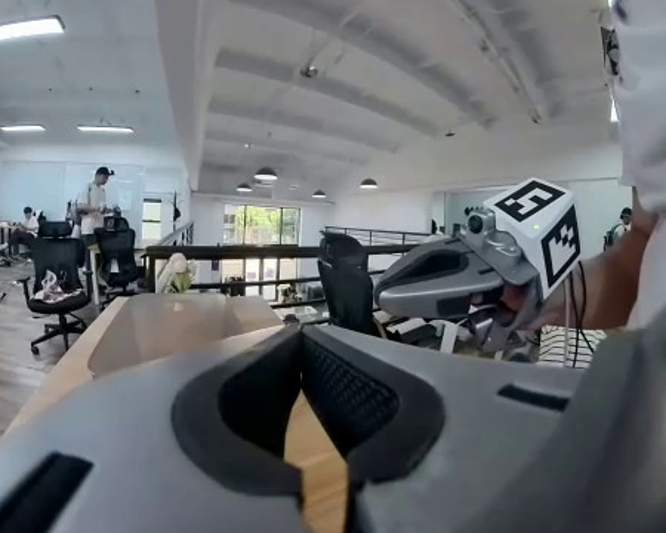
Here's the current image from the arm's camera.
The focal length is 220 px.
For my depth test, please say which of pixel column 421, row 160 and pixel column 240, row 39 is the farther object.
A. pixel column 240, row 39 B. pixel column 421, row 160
B. pixel column 421, row 160

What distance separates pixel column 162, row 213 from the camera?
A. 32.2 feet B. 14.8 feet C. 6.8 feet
B. 14.8 feet

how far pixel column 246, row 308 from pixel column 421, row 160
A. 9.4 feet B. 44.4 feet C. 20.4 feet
C. 20.4 feet

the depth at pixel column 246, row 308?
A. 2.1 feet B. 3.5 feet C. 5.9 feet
B. 3.5 feet

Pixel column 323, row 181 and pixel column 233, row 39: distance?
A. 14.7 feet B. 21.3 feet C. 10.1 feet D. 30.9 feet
A. 14.7 feet

